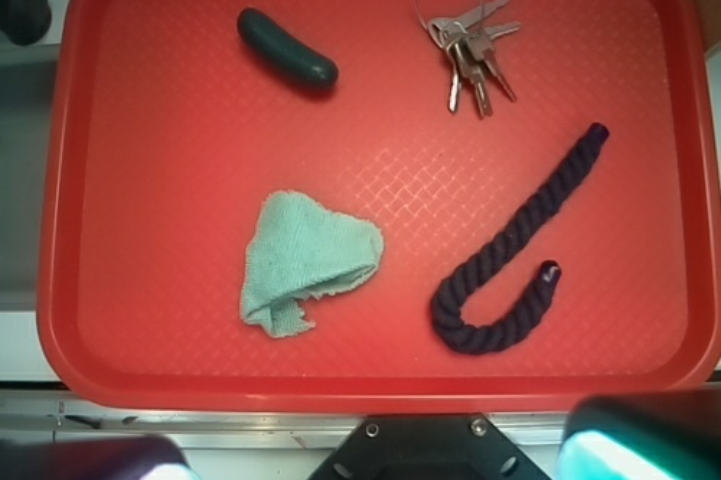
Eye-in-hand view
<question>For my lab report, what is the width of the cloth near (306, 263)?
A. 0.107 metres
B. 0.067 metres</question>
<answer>B. 0.067 metres</answer>
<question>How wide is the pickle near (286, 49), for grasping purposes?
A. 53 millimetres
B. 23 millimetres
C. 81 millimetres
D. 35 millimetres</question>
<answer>B. 23 millimetres</answer>
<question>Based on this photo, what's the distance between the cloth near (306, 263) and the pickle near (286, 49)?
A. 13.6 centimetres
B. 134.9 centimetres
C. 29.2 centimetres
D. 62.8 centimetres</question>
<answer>A. 13.6 centimetres</answer>
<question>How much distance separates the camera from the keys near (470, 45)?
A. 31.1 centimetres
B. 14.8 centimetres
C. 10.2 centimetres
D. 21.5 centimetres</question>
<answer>A. 31.1 centimetres</answer>
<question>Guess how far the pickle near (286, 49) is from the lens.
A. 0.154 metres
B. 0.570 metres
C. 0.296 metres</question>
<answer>C. 0.296 metres</answer>
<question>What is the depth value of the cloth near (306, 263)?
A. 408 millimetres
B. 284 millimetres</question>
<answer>B. 284 millimetres</answer>
